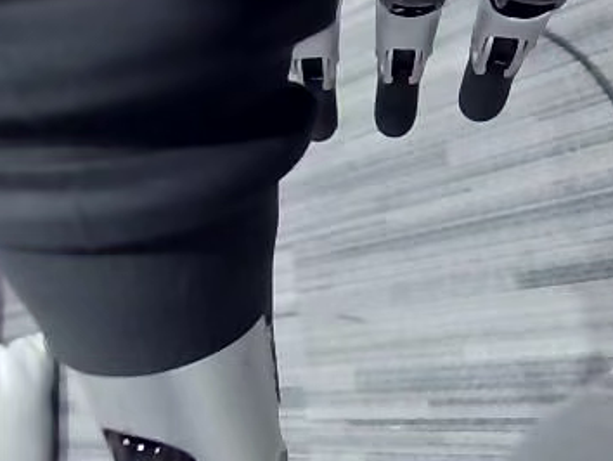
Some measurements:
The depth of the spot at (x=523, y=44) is 14.4 cm.
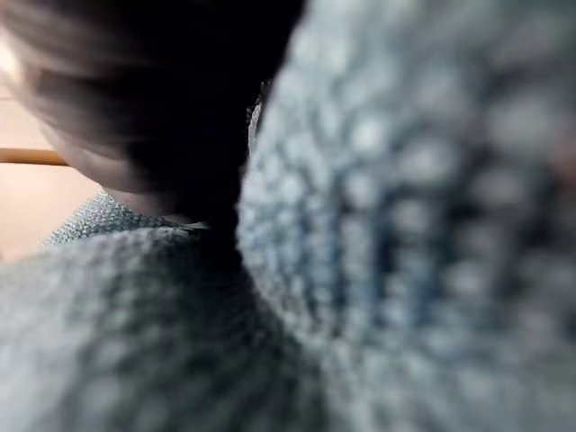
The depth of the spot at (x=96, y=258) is 3.5 cm.
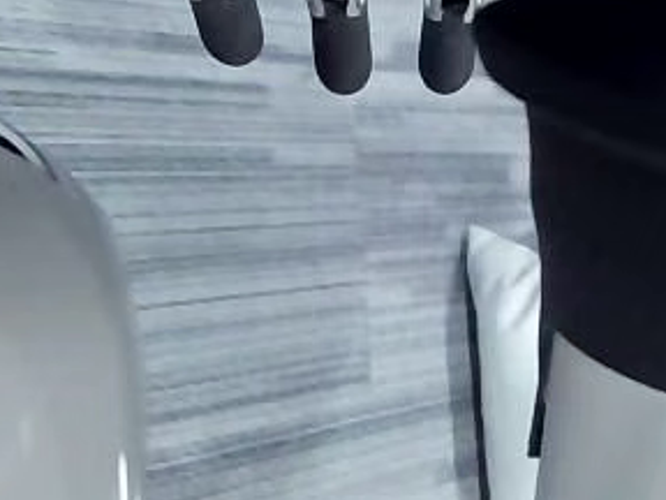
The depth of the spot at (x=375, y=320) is 72.3 cm.
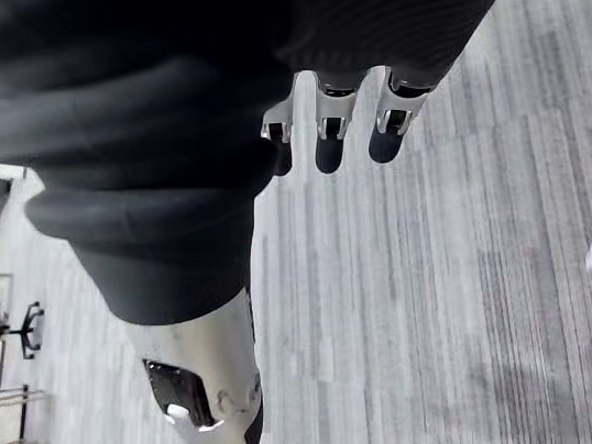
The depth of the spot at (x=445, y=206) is 61.7 cm.
